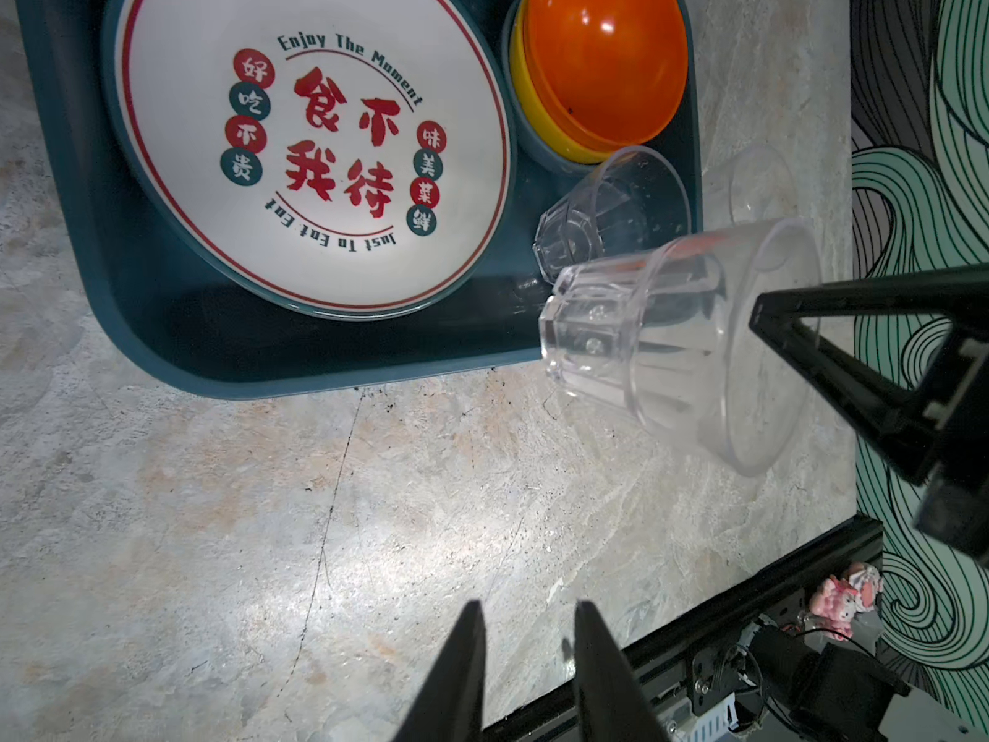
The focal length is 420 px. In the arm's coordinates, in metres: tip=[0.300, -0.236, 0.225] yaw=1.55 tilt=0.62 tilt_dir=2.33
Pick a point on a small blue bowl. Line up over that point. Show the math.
Small blue bowl: at (547, 158)
Spot straight below the gripper: (380, 448)
Error right in the image ≈ 0.106 m
Error up in the image ≈ 0.187 m
Image right, in the arm's axes = (cos(yaw), sin(yaw)) = (cos(1.55), sin(1.55)) = (0.021, 1.000)
Image up, in the arm's axes = (-sin(yaw), cos(yaw)) = (-1.000, 0.021)
Move = error right · image right + error up · image up = 0.106 · (0.021, 1.000) + 0.187 · (-1.000, 0.021) = (-0.185, 0.110) m
Goal = tip + move = (0.300, -0.236) + (-0.185, 0.110) = (0.115, -0.126) m
Length of the move = √((-0.185)² + 0.110²) = 0.215 m
Lined up before moving (within 0.02 m)? 0.215 ≥ 0.02, so no
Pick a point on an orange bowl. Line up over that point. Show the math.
Orange bowl: at (605, 50)
Spot straight below the gripper: (380, 448)
Error right in the image ≈ 0.139 m
Error up in the image ≈ 0.252 m
Image right, in the arm's axes = (cos(yaw), sin(yaw)) = (cos(1.55), sin(1.55)) = (0.021, 1.000)
Image up, in the arm's axes = (-sin(yaw), cos(yaw)) = (-1.000, 0.021)
Move = error right · image right + error up · image up = 0.139 · (0.021, 1.000) + 0.252 · (-1.000, 0.021) = (-0.249, 0.144) m
Goal = tip + move = (0.300, -0.236) + (-0.249, 0.144) = (0.051, -0.092) m
Length of the move = √((-0.249)² + 0.144²) = 0.288 m
Lined up before moving (within 0.02 m)? 0.288 ≥ 0.02, so no
